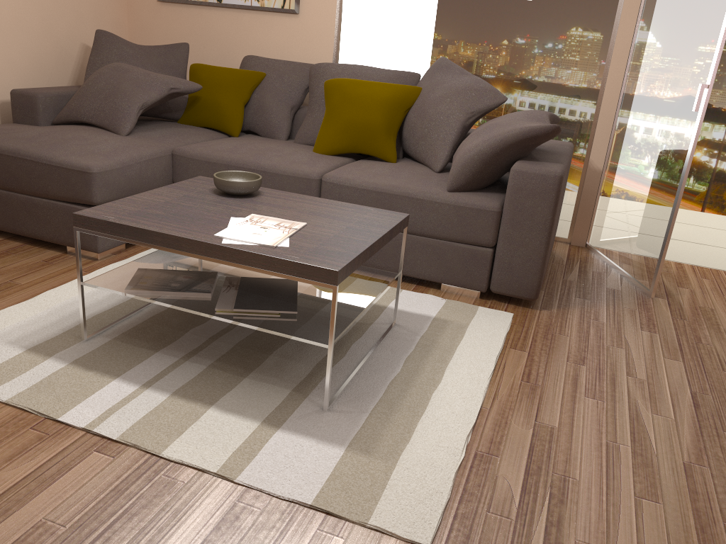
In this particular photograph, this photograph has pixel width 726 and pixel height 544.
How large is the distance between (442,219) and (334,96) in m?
1.23

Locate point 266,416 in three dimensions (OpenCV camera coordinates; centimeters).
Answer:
(-34, 51, 223)

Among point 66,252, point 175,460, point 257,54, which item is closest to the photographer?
point 175,460

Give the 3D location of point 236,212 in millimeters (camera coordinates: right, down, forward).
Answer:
(-527, -247, 2620)

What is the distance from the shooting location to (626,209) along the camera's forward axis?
160 inches

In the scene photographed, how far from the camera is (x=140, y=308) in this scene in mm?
2931

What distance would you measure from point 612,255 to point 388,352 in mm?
2171

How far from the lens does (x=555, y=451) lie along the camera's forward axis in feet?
7.23

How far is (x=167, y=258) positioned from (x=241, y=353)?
1.96 ft

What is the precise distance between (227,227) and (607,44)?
307 cm

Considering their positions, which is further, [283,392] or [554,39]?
[554,39]

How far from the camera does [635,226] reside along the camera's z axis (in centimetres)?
394

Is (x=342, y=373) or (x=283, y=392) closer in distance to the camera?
(x=283, y=392)

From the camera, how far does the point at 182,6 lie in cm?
510

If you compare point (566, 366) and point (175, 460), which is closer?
point (175, 460)

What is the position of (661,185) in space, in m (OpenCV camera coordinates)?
(1.75, -0.51, 3.69)

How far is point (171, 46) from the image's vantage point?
4721 mm

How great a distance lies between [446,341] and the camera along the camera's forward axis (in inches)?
114

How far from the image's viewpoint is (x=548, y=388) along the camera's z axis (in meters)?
2.61

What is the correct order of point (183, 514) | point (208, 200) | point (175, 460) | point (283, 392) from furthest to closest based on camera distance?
1. point (208, 200)
2. point (283, 392)
3. point (175, 460)
4. point (183, 514)

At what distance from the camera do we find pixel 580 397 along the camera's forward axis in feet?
8.44

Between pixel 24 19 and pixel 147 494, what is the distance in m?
3.92

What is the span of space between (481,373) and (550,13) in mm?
2786
